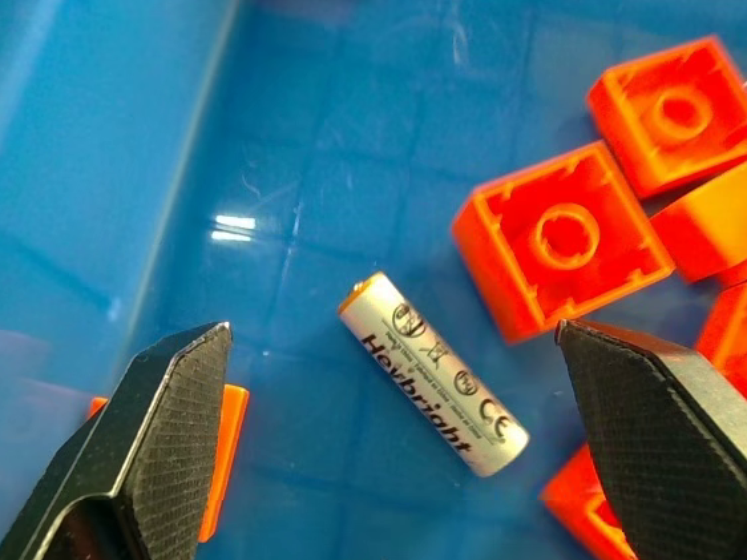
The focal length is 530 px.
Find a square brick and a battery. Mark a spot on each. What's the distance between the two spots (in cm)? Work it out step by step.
Square brick: at (560, 237), depth ≈ 12.8 cm
Battery: at (433, 373), depth ≈ 12.3 cm
Difference across the image ≈ 4.6 cm
Depth difference = 12.8 - 12.3 = 0.5 cm
Total distance = √(difference across the image² + depth difference²) = √(4.6² + 0.5²) = 4.6 cm
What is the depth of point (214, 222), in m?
0.14
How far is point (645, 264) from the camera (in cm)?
12.0
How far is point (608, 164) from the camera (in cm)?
12.1
